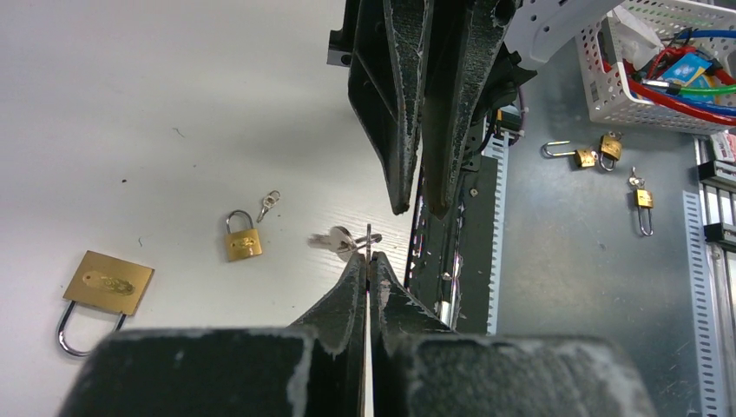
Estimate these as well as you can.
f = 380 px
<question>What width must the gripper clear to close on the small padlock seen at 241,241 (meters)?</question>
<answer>0.04 meters</answer>
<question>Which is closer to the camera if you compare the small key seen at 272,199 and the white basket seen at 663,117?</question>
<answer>the small key</answer>
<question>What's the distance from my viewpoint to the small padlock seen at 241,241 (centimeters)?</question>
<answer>43 centimeters</answer>
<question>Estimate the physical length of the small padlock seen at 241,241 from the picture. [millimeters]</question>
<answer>60 millimeters</answer>
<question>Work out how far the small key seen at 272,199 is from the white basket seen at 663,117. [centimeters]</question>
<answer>62 centimeters</answer>
